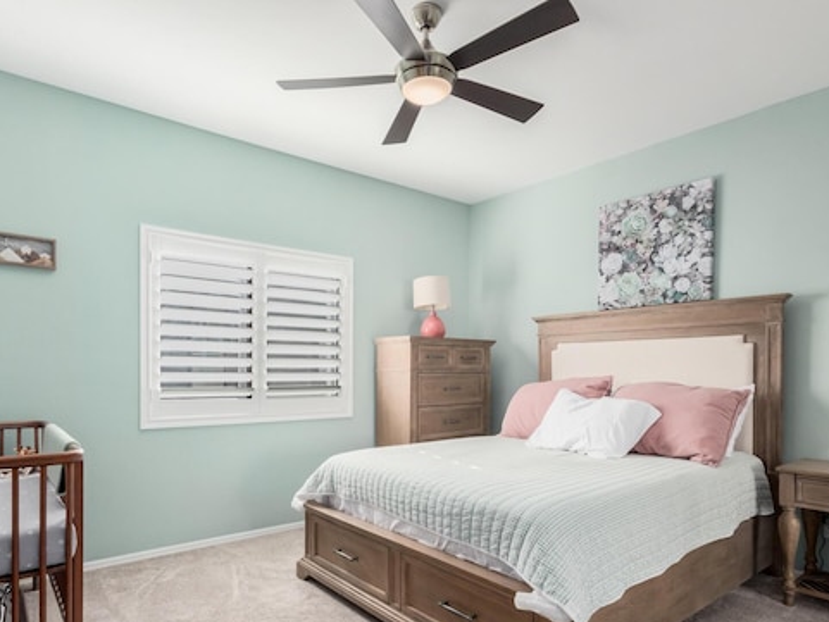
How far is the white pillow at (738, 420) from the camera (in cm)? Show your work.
Opposite edges: (739, 387), (732, 453)
Real size ≈ 35.9 cm
Apparent size = √((739 − 732)² + (453 − 387)²) = 66 px
Focal length ≈ 550 px
Distance from the camera = focal length × real size / apparent size = 550 × 35.9 / 66 = 299.2 cm
